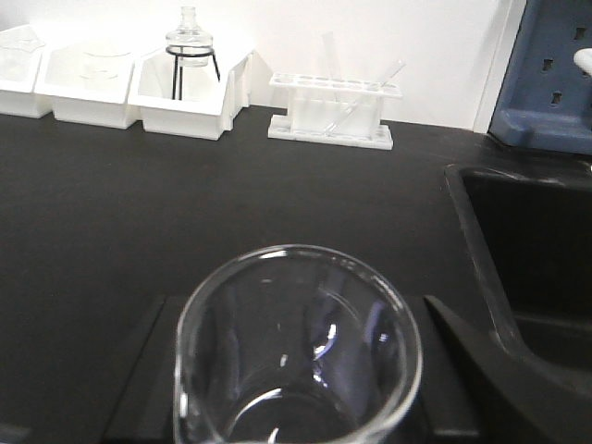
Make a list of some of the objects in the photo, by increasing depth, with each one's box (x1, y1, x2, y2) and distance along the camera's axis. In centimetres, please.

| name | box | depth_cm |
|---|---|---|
| white plastic tray | [130, 41, 253, 140] | 73.1 |
| black metal tripod stand | [166, 45, 220, 100] | 75.0 |
| clear glass bottle | [166, 6, 213, 67] | 75.4 |
| white plastic tray | [0, 25, 51, 118] | 76.8 |
| black sink | [446, 166, 592, 397] | 77.6 |
| white test tube rack | [268, 73, 402, 150] | 80.1 |
| white plastic tray | [35, 41, 139, 129] | 80.2 |
| blue drying rack | [489, 0, 592, 154] | 84.5 |

